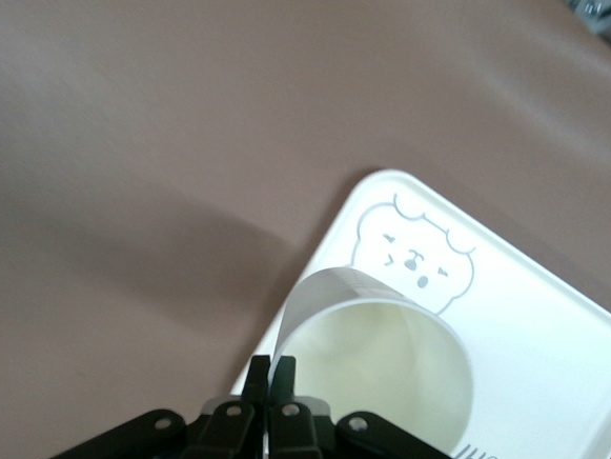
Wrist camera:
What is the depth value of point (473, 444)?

Approx. 32.3 centimetres.

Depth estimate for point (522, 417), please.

Approx. 32.8 centimetres.

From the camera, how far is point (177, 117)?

Approx. 26.8 centimetres.

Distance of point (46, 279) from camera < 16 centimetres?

No.

